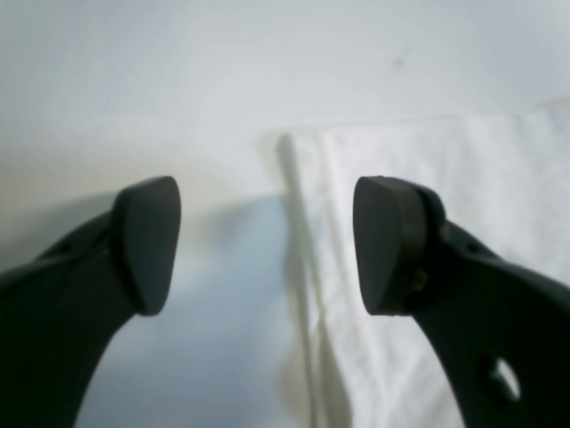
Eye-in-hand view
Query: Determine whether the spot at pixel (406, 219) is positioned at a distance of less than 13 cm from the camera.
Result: Yes
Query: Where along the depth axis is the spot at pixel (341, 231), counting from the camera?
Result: 14.7 cm
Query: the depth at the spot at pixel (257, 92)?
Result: 15.2 cm
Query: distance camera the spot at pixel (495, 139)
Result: 15.9 cm
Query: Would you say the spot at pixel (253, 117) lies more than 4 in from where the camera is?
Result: Yes
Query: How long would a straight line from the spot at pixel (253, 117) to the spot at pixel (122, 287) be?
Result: 9.9 cm
